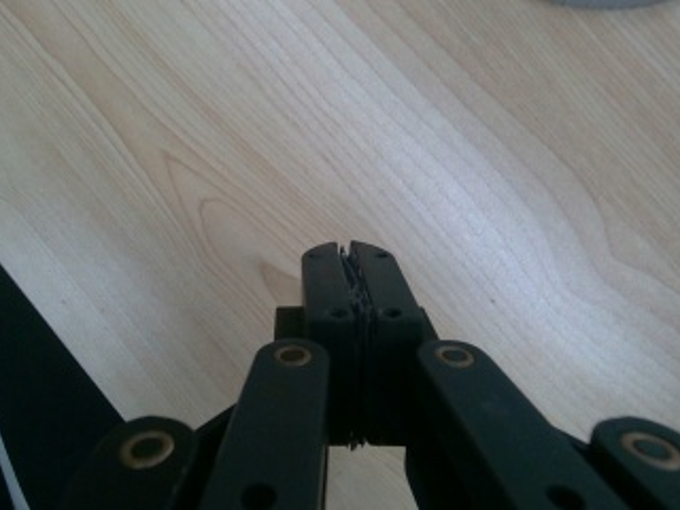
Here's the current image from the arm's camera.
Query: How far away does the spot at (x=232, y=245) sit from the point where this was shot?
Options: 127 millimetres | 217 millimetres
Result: 217 millimetres
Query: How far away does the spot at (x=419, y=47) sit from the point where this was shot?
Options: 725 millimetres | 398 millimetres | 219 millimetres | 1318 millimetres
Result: 219 millimetres
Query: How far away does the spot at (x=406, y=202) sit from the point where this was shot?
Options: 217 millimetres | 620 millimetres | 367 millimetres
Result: 217 millimetres
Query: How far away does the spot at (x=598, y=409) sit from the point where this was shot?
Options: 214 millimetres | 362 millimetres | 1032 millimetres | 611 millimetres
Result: 214 millimetres
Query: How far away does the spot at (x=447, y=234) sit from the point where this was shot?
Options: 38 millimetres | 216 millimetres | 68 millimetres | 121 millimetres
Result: 216 millimetres
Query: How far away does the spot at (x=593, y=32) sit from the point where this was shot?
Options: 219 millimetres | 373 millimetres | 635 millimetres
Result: 219 millimetres
